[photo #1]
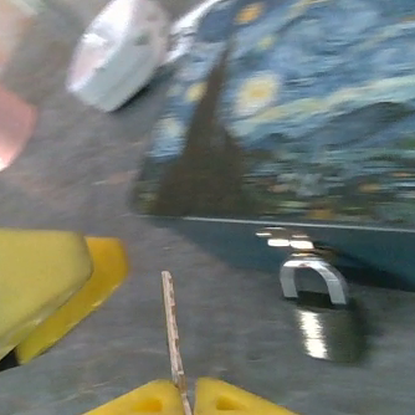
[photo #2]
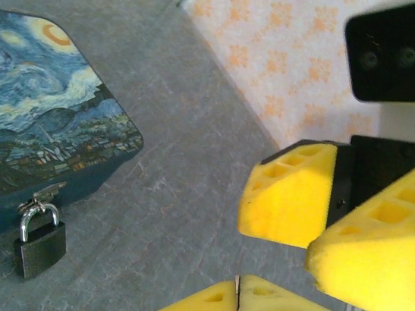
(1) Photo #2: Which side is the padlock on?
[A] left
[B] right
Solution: [A] left
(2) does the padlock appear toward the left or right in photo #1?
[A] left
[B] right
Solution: [B] right
